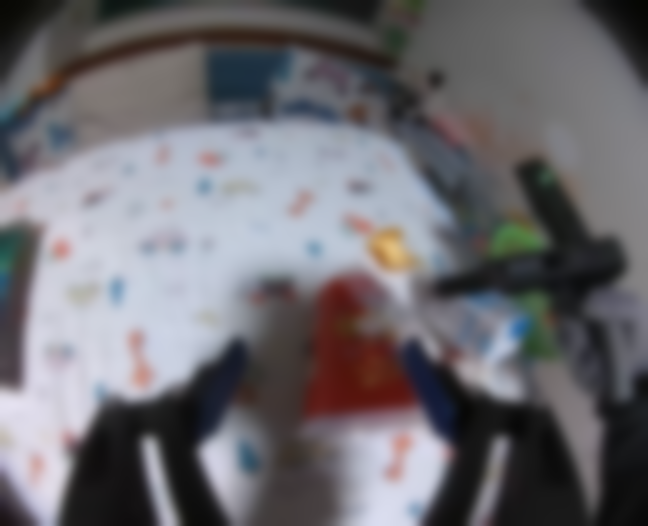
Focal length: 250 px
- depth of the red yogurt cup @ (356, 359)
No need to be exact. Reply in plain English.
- I'd estimate 14 centimetres.
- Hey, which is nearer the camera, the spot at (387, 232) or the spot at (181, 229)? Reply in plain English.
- It's the spot at (181, 229).
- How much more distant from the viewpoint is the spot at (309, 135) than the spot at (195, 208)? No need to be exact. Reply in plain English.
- 15 centimetres.
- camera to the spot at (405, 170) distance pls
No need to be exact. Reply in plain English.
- 42 centimetres or so.
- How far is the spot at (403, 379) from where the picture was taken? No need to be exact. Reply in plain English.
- The camera is 13 centimetres from the spot at (403, 379).
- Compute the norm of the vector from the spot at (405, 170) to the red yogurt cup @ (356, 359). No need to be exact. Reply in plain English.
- Best guess: 40 centimetres.
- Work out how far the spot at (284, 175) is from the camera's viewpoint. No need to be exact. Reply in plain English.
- Roughly 31 centimetres.
